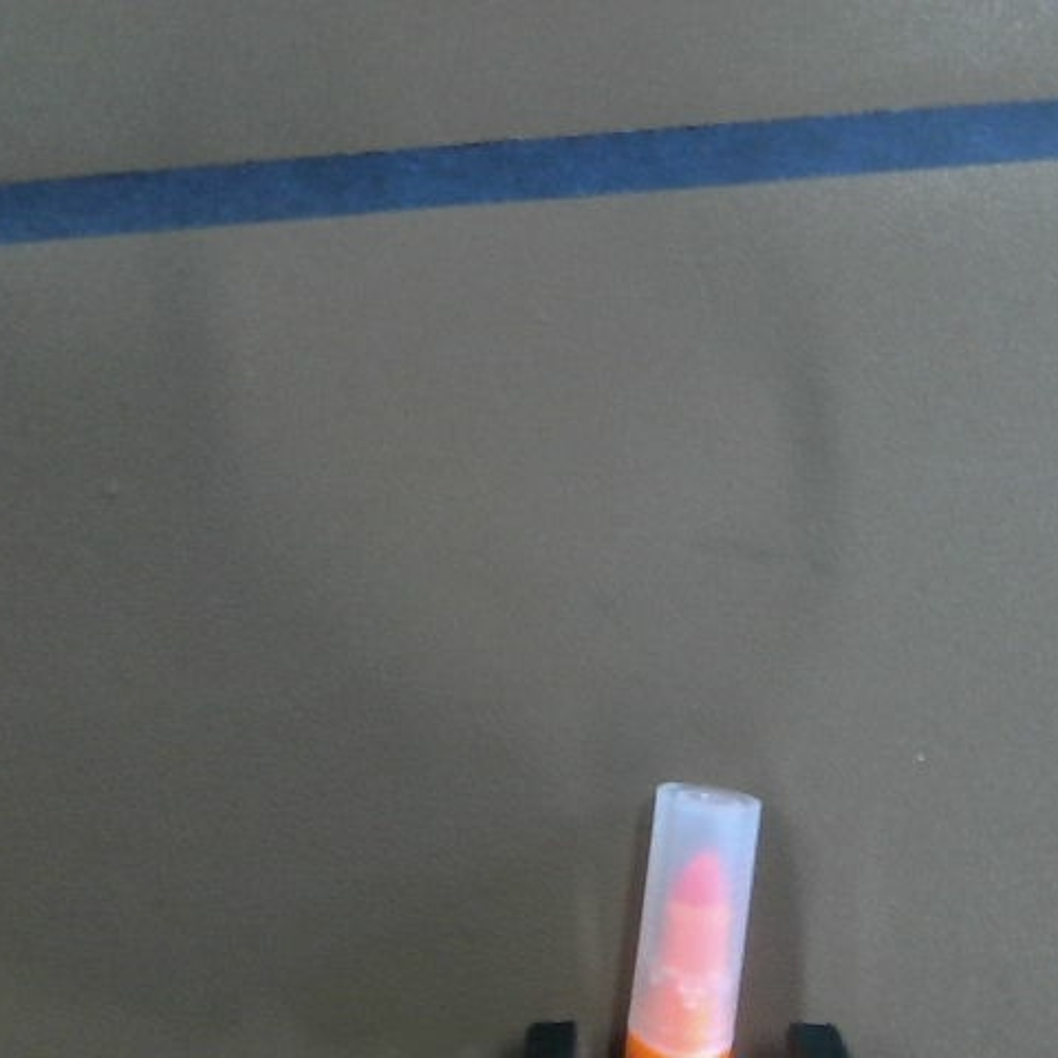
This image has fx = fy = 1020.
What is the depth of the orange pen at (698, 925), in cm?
15.1
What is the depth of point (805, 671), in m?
0.16
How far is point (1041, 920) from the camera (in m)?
0.16
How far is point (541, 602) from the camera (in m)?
0.16
